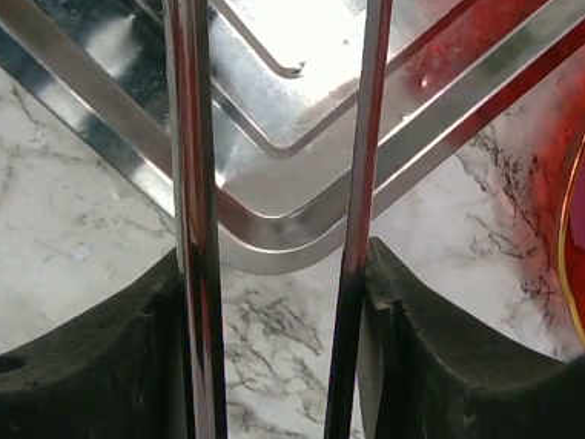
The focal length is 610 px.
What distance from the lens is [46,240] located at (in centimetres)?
23.4

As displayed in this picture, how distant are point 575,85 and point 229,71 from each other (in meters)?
0.147

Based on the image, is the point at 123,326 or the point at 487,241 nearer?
the point at 123,326

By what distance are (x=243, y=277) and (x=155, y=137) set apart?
7.3 centimetres

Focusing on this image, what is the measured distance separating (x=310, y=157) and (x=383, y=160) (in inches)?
1.17

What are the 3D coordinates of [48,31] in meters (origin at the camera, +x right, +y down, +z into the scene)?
(-0.081, -0.063, 0.198)

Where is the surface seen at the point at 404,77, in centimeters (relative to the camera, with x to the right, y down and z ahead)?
(4.4, -5.6, 23.2)

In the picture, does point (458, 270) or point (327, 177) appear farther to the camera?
point (458, 270)

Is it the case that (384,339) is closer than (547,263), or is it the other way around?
(384,339)

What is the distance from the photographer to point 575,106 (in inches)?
10.06

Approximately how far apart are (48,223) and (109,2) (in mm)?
87

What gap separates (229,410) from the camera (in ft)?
0.964

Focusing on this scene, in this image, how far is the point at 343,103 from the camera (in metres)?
0.233

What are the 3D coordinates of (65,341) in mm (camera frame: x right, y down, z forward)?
(-31, 17, 85)

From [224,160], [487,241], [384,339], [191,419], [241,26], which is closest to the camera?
[384,339]

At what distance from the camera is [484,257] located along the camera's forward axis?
28.3 centimetres

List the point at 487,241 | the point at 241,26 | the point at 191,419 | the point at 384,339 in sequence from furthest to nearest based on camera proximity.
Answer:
the point at 487,241 → the point at 241,26 → the point at 191,419 → the point at 384,339

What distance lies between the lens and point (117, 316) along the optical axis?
9.4 centimetres

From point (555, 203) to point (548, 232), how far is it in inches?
0.61

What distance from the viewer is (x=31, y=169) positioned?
0.220 m

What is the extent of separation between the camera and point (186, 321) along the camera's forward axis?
0.366 feet

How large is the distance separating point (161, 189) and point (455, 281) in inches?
5.71

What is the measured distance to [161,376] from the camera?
94 mm
